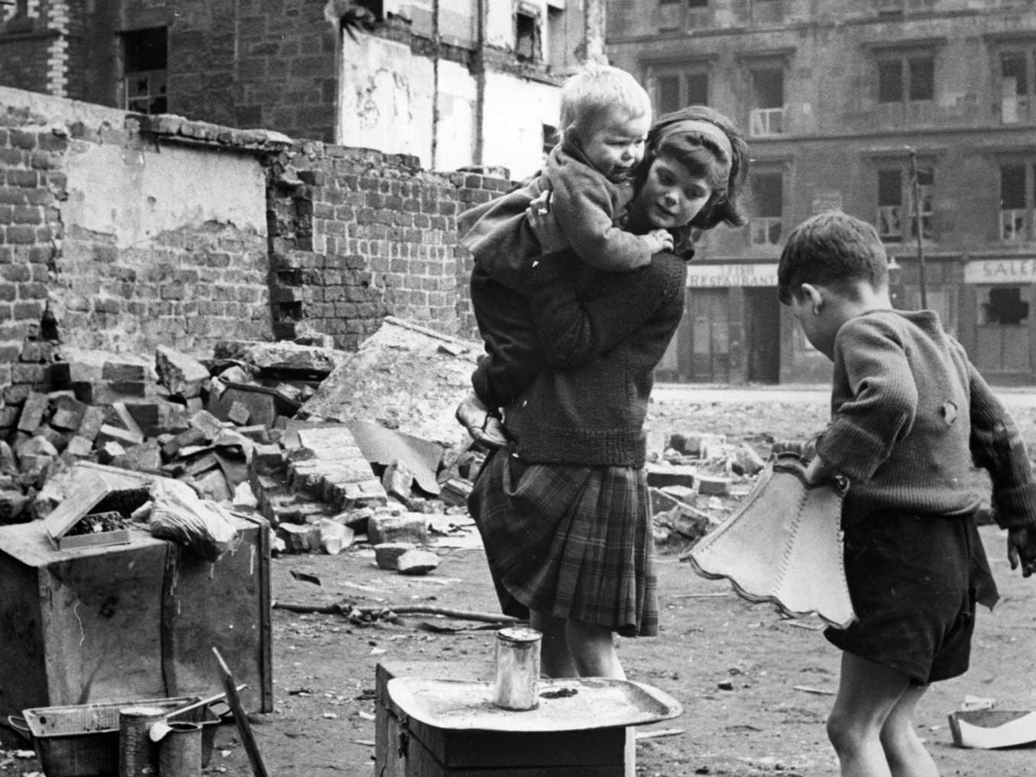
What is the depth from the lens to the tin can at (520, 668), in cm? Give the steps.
Edges: (519, 625), (515, 710)
True size across the view ≈ 18.7 cm
Size in the image = √((519 − 515)² + (710 − 625)²) = 85 px
Focal length ≈ 1500 px
Depth = focal length × true size / size in the image = 1500 × 18.7 / 85 = 330.0 cm
